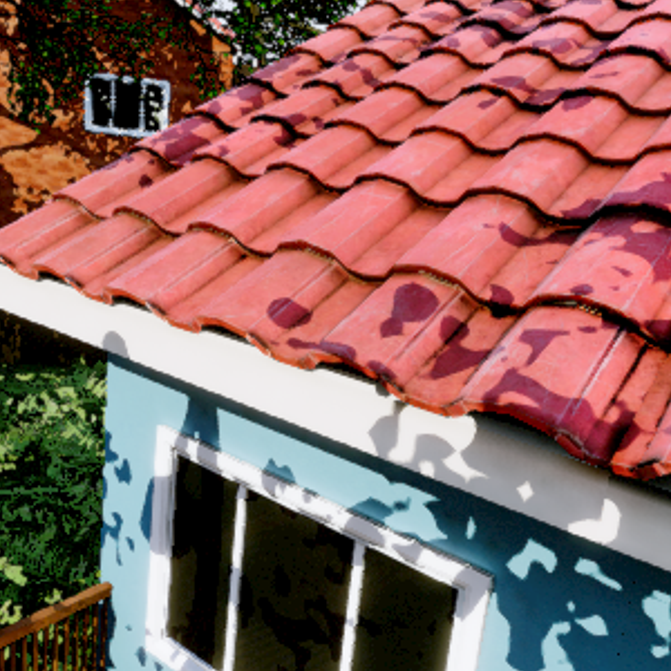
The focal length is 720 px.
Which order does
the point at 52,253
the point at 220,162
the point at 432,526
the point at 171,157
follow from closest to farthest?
the point at 432,526 < the point at 52,253 < the point at 220,162 < the point at 171,157

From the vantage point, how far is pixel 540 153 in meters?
2.96

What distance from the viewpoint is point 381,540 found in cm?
308

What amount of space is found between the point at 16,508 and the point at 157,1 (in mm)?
13501

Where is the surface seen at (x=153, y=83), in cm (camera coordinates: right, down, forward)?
(-455, -631, 1790)

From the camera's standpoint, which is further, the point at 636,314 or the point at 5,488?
the point at 5,488

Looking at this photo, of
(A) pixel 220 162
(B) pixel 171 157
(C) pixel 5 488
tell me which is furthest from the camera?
(C) pixel 5 488

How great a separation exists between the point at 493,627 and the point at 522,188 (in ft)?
5.64

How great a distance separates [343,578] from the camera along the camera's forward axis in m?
3.31

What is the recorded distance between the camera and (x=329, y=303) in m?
2.63

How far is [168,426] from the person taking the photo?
3917 mm

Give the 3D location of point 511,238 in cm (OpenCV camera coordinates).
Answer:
(65, -36, 261)

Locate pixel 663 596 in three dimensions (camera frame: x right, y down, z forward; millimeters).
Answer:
(1103, 874, 2400)

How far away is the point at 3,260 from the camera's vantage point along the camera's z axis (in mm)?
3432

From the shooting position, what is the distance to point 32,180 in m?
18.1

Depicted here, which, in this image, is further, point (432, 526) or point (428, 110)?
point (428, 110)

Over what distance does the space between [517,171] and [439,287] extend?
758mm

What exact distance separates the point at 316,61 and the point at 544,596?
3654mm

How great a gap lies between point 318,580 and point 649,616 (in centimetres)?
152

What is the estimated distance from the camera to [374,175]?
3.12 m

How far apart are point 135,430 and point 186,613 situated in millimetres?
1068

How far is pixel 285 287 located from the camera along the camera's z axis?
8.62 feet

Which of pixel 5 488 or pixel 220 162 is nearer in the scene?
pixel 220 162
